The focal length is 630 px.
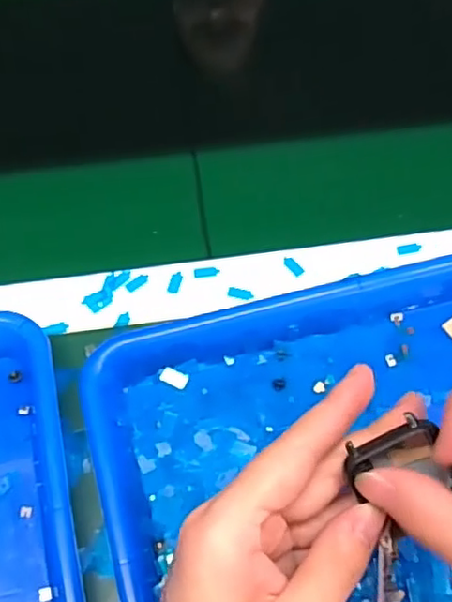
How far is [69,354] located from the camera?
383mm

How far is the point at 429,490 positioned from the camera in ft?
0.68

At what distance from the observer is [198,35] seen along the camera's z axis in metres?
1.10

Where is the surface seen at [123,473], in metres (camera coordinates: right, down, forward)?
(-0.054, 0.093, 0.325)

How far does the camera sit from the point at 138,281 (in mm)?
409

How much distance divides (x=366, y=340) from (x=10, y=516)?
22.5cm

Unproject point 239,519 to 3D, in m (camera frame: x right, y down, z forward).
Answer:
(0.005, 0.073, 0.200)

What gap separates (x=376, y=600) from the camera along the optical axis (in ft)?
0.98

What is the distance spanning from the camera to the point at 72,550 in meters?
0.30

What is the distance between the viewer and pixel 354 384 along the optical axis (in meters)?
0.23

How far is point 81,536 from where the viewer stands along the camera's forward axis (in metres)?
0.32

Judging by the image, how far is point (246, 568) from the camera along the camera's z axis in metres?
0.20

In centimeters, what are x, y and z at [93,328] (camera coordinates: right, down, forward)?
(-8.2, 2.0, 39.3)
